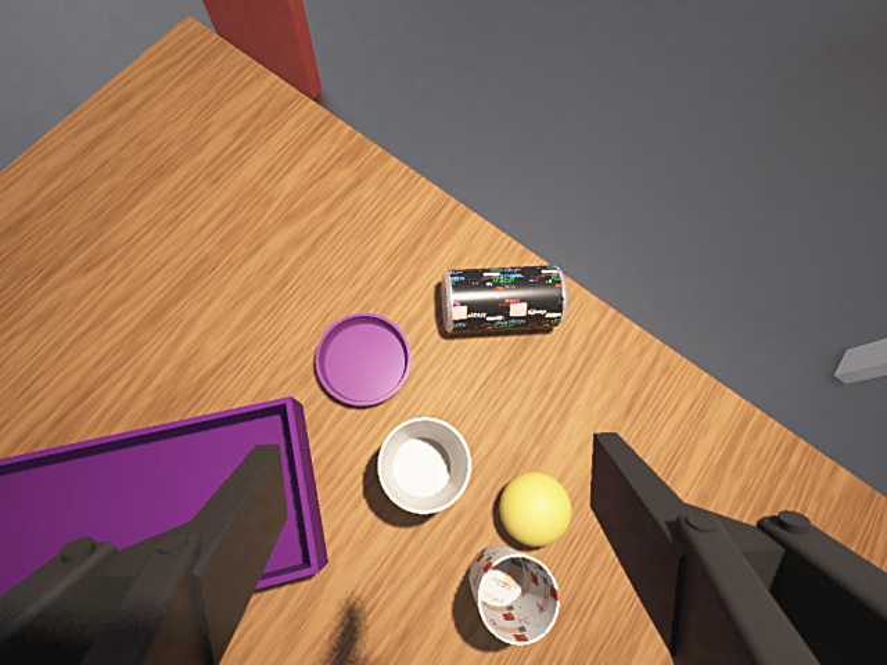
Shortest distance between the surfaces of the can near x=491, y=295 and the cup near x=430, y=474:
9.9 centimetres
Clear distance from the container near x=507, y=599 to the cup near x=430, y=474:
5.5 centimetres
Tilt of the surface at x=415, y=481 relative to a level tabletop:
0 degrees
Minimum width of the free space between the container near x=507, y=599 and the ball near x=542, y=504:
0.8 centimetres
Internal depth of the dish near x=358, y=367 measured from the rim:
1.8 centimetres
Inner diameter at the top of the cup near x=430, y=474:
7.5 centimetres
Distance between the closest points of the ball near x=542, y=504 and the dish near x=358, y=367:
14.1 centimetres
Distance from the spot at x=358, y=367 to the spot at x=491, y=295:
16.0 centimetres
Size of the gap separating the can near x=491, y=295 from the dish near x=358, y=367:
4.1 centimetres
